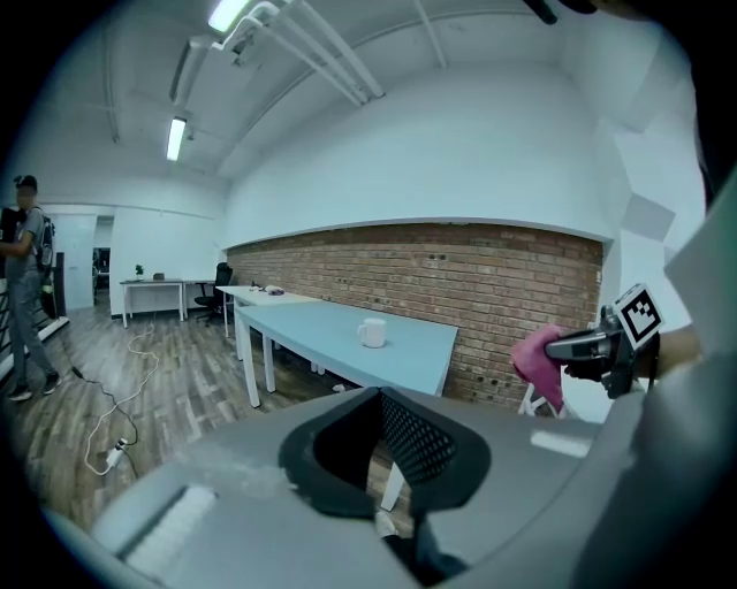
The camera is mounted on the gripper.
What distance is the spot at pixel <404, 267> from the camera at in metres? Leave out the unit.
1.16
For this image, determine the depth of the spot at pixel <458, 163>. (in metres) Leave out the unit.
0.81
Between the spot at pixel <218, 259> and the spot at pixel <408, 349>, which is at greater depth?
spot at pixel <218, 259>
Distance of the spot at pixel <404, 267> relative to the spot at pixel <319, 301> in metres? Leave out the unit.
0.76
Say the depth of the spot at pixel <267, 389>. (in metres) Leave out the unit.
1.21
